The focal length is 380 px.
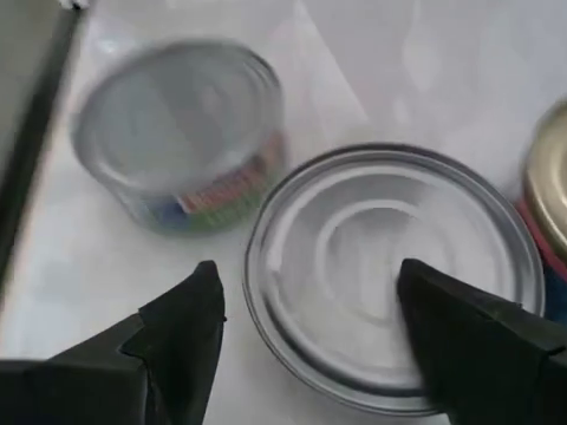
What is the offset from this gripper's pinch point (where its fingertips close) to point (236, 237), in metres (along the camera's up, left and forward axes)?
(0.011, 0.028, 0.027)

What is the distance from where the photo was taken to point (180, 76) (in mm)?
136

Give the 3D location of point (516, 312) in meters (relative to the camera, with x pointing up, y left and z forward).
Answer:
(-0.019, -0.045, 0.073)

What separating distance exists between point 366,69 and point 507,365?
5.26 inches

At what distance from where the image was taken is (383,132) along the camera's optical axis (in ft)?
0.49

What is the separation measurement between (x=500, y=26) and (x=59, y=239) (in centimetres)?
20.5

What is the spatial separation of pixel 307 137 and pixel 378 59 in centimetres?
5.2

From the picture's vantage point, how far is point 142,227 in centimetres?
14.1

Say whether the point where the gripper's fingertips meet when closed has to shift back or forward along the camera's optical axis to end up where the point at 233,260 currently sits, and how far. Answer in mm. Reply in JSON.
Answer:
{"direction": "forward", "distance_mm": 23}

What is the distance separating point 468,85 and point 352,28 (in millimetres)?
59

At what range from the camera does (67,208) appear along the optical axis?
14.8cm

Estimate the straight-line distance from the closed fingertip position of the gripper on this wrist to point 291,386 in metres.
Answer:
0.03

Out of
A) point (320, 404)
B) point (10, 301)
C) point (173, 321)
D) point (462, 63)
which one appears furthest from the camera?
point (462, 63)

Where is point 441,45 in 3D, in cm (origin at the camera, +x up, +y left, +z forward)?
(7.3, -6.9, 16.7)

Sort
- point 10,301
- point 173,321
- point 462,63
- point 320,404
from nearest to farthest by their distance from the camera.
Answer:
point 173,321 → point 320,404 → point 10,301 → point 462,63

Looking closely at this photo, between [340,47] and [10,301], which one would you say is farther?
[340,47]

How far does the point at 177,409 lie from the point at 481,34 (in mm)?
185

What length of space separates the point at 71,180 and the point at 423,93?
0.485ft

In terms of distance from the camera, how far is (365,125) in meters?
0.15

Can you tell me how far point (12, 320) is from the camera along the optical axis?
130mm

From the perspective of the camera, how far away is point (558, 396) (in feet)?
0.18

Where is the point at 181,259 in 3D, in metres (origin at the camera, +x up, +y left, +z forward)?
(-0.016, 0.036, 0.134)

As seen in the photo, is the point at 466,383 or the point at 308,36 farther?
the point at 308,36

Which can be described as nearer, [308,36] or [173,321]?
[173,321]

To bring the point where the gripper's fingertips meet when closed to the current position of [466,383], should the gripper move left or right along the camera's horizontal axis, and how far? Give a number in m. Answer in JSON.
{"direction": "right", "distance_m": 0.027}

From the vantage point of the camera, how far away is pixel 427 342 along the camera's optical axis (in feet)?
0.31

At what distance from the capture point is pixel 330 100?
16.0cm
